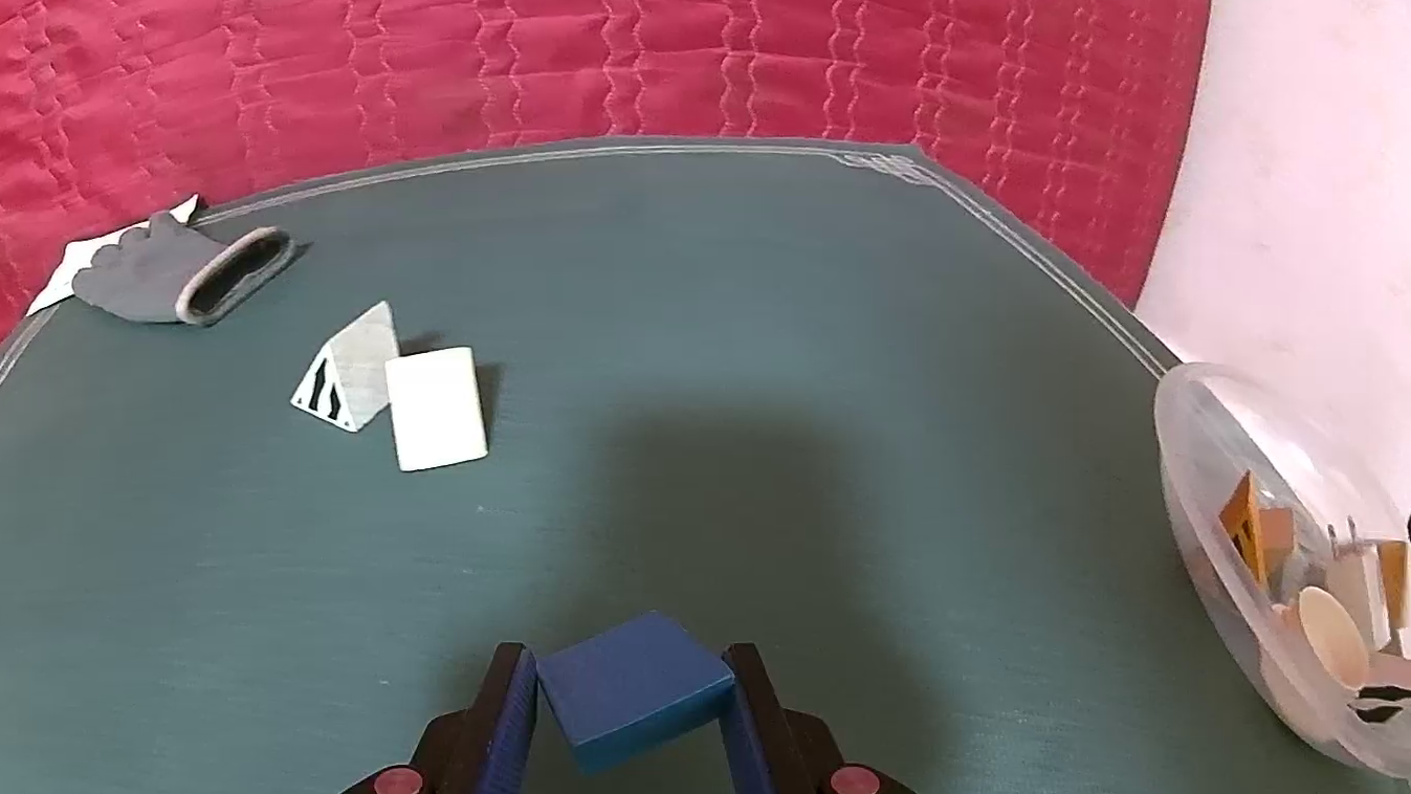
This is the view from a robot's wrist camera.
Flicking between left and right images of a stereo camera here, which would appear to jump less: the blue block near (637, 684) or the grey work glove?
The grey work glove
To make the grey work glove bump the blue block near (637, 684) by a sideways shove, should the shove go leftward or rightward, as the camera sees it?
Rightward
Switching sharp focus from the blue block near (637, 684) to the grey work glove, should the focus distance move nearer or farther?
Farther
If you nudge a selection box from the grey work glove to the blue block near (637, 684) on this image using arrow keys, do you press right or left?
Right
